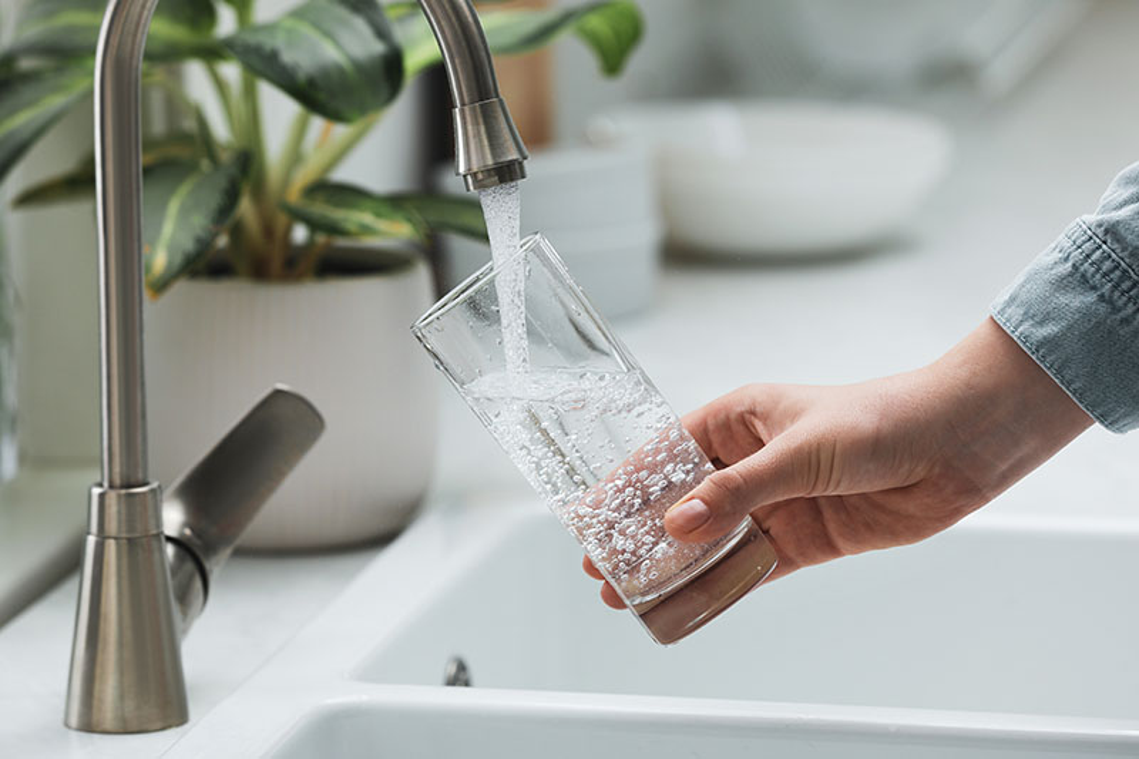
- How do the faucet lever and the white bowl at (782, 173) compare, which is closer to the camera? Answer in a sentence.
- Between the faucet lever and the white bowl at (782, 173), the one closer to the camera is the faucet lever.
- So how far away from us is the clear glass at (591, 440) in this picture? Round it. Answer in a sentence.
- Measured from the camera, the clear glass at (591, 440) is 78 centimeters away.
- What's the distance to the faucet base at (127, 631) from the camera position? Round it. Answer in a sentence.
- The faucet base at (127, 631) has a depth from the camera of 81 centimeters.
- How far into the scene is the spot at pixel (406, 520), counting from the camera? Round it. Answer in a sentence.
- Judging by eye, the spot at pixel (406, 520) is 107 centimeters from the camera.
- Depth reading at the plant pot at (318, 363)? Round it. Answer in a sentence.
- Judging by eye, the plant pot at (318, 363) is 103 centimeters from the camera.
